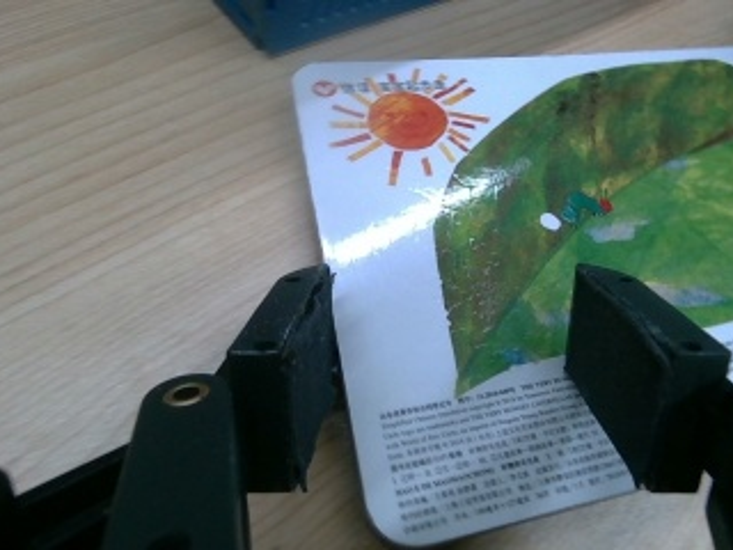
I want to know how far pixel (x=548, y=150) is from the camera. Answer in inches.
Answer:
5.4 in.
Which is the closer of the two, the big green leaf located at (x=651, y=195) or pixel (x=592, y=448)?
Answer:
Pixel (x=592, y=448).
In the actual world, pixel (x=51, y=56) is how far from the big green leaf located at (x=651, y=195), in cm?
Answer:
17.8 cm.
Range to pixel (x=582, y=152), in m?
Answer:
0.138 m.
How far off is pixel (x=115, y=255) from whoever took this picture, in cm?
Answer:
12.3 cm.
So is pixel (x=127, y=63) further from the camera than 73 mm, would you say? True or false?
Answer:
True.
